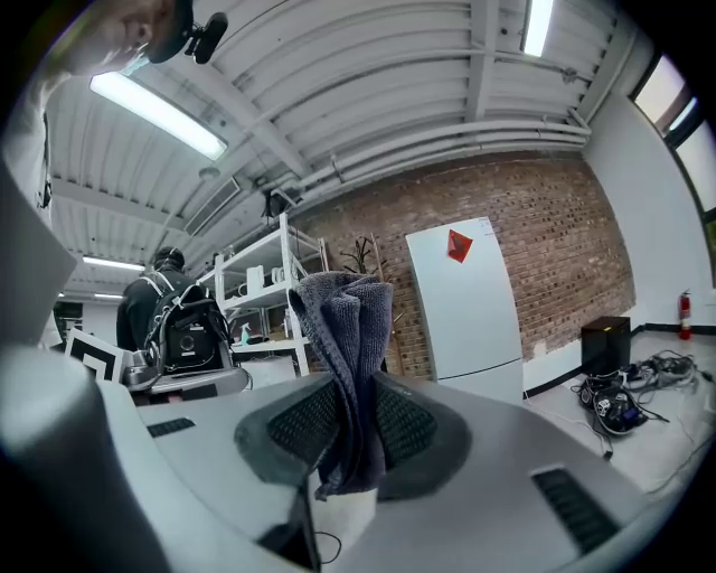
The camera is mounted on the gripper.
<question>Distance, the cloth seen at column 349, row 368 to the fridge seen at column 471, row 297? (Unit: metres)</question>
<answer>Roughly 0.94 m.</answer>
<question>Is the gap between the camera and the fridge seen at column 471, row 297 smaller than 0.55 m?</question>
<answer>No.</answer>
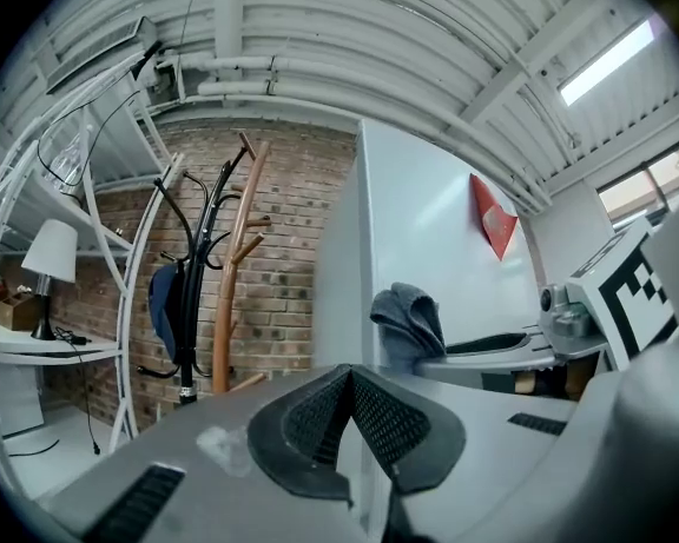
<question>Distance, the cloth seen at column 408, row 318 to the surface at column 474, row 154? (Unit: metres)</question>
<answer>Roughly 1.84 m.</answer>
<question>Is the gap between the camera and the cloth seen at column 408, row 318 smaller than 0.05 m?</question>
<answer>No.</answer>
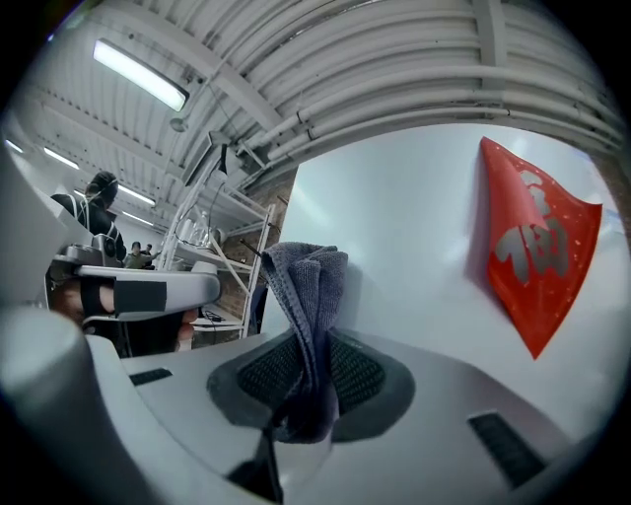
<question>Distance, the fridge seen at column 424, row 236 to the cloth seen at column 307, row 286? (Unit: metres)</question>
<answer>Roughly 0.10 m.</answer>
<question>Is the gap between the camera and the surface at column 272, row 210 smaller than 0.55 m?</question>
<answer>No.</answer>
